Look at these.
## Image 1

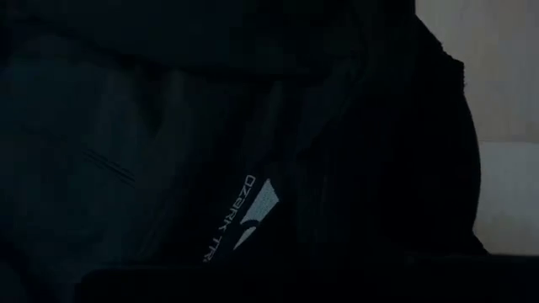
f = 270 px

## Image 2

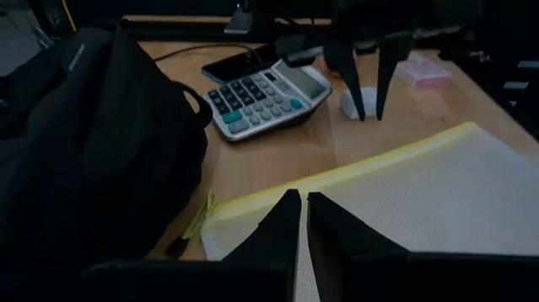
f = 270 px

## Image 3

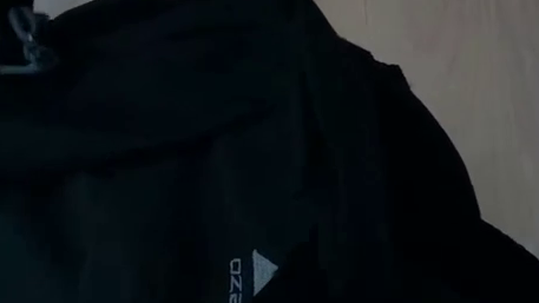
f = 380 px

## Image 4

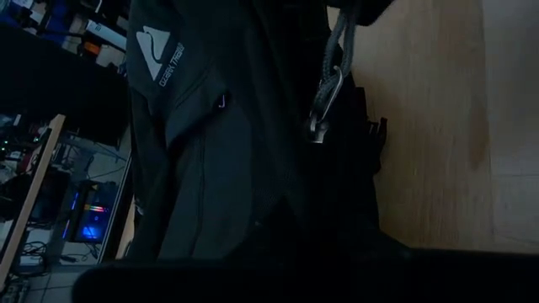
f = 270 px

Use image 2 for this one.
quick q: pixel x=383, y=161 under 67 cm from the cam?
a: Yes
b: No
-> a
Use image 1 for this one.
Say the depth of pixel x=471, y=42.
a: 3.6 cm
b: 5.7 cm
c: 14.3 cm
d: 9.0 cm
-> c
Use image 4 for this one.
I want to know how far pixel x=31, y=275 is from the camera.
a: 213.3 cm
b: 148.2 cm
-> a
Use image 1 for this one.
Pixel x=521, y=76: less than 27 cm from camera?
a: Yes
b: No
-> a
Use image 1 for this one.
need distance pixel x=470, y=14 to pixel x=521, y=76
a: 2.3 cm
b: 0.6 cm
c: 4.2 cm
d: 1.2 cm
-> c
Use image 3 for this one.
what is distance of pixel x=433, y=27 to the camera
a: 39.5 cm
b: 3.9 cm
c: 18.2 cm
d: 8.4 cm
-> c
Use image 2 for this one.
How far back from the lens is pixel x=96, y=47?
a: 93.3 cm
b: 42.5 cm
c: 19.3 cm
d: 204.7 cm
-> c
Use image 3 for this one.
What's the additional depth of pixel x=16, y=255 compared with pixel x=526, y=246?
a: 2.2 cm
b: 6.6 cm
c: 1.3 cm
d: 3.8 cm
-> b
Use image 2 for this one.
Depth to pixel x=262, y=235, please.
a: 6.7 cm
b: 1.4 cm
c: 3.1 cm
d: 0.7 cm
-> a
